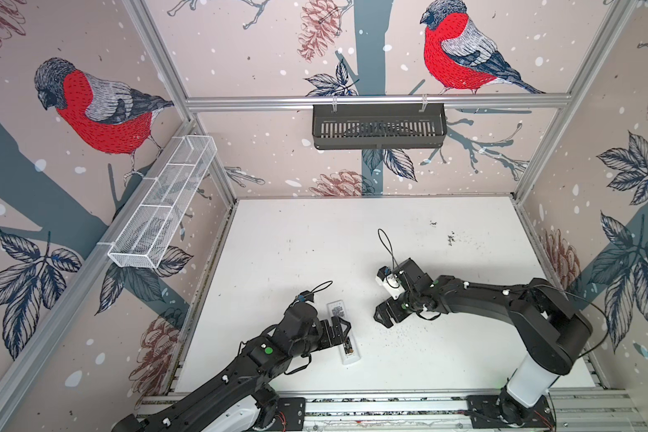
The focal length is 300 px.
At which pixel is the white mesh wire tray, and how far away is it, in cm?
(142, 241), 72.2 cm
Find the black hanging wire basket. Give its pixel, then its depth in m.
(334, 126), 0.979 m
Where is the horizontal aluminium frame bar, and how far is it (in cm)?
(537, 102), 95.9 cm
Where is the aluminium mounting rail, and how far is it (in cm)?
(603, 412), 75.0 cm
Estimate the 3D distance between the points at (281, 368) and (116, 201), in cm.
55.8
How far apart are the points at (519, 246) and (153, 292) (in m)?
1.18
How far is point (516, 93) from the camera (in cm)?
95.7
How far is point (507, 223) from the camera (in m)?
1.16
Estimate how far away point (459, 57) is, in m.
0.89
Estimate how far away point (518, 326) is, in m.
0.49
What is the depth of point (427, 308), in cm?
67.7
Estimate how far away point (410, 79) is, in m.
0.95
